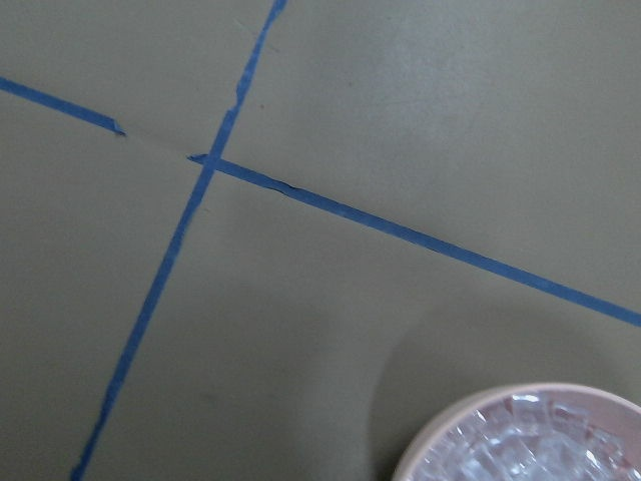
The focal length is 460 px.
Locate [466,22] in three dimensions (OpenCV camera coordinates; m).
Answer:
(0.122, -0.182, 0.389)

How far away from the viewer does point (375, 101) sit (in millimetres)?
381

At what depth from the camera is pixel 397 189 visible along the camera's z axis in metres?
0.374

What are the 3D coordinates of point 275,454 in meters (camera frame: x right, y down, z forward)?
(-0.035, 0.164, 0.352)

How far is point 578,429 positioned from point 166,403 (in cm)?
29.5

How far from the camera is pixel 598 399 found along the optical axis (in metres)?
0.275

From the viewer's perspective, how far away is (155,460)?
1.146 feet

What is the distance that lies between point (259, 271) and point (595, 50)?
1.103ft

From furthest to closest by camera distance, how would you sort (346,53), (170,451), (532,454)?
1. (346,53)
2. (170,451)
3. (532,454)

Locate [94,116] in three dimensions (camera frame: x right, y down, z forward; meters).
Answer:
(-0.184, -0.099, 0.374)

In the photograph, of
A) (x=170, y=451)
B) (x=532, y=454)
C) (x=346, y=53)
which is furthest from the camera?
(x=346, y=53)

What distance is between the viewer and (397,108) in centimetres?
38.0

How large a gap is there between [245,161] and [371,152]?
10.2cm

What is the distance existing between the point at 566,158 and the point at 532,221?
61 millimetres

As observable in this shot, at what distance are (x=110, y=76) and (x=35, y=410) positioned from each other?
268mm

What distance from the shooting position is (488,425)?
0.312 m

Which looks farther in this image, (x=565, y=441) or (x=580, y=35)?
(x=580, y=35)

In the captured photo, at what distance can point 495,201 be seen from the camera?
375 millimetres

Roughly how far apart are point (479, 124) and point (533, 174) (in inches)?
2.36

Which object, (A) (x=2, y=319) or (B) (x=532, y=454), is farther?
(A) (x=2, y=319)

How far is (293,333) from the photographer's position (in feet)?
1.185

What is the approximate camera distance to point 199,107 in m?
0.377
